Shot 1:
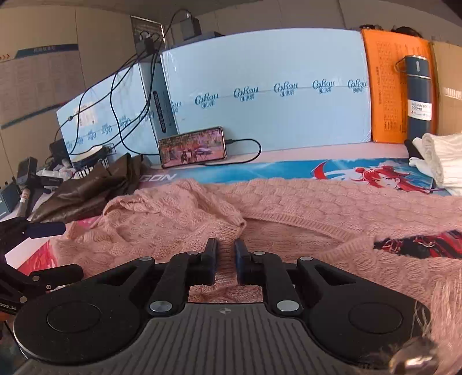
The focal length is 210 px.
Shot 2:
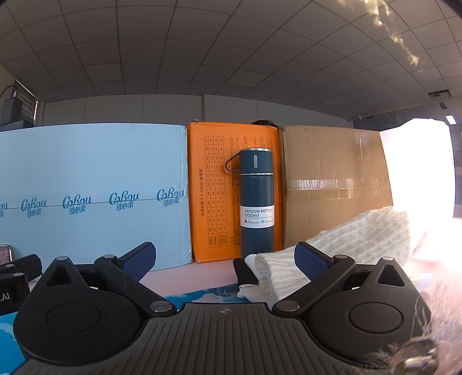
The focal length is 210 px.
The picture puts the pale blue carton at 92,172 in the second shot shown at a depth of 12.3 inches.
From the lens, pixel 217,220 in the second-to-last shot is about 8.6 inches away.
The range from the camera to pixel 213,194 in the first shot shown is 10.7 inches.
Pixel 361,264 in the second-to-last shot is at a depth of 5.3 inches.
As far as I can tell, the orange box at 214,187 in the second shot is 16.6 inches from the camera.
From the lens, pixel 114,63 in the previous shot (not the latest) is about 91.4 inches away.
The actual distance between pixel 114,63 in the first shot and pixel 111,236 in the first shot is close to 121.5 inches.
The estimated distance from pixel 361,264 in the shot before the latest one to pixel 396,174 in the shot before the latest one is 9.4 inches.
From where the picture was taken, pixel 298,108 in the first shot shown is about 16.4 inches away.
